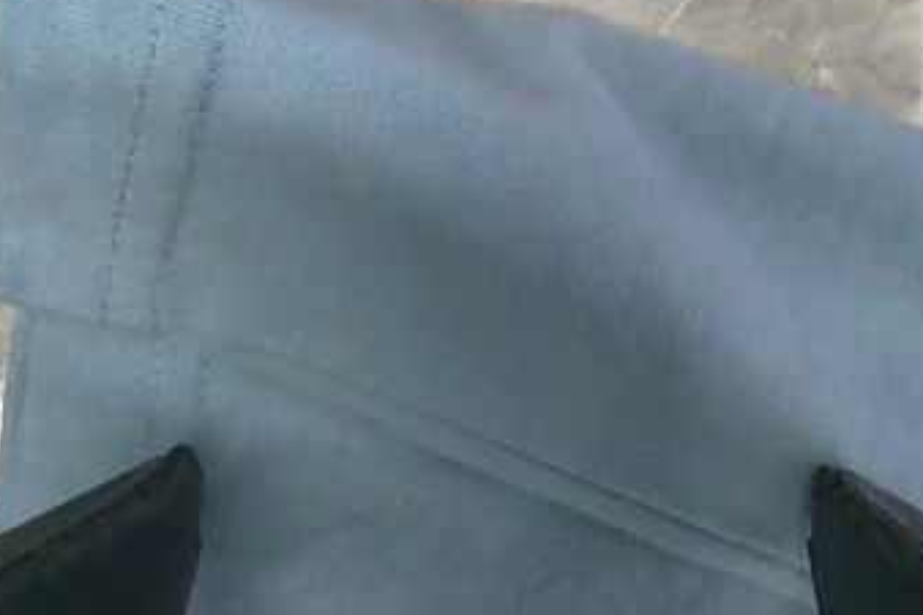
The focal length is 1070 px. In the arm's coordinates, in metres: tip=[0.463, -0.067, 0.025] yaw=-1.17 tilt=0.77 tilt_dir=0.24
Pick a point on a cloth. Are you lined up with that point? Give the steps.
Cloth: at (509, 304)
Where the gripper would land if lowered vertically: (497, 474)
Error right in the image ≈ 0.001 m
Error up in the image ≈ 0.026 m
Image right, in the arm's axes = (cos(yaw), sin(yaw)) = (cos(-1.17), sin(-1.17)) = (0.390, -0.921)
Image up, in the arm's axes = (-sin(yaw), cos(yaw)) = (0.921, 0.390)
Move = error right × image right + error up × image up = 0.001 × (0.390, -0.921) + 0.026 × (0.921, 0.390) = (0.024, 0.009) m
New position = tip + move = (0.463, -0.067) + (0.024, 0.009) = (0.487, -0.058) m
Distance to move = √(0.024² + 0.009²) = 0.026 m
Lined up (within 0.02 m)? 0.026 ≥ 0.02, so no
